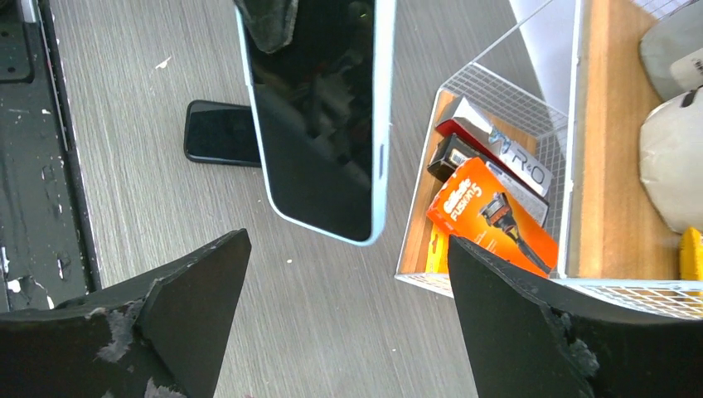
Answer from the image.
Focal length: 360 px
Prompt: How do pixel (244, 26) and pixel (143, 112) compare, which is closer to the camera?
Response: Pixel (244, 26)

Prompt: Depth-wise, pixel (549, 178) or pixel (152, 301): which comes first?
Response: Pixel (152, 301)

Prompt: Going by depth from the camera, is pixel (647, 109) the nearer one relative to pixel (536, 162)?
Response: Yes

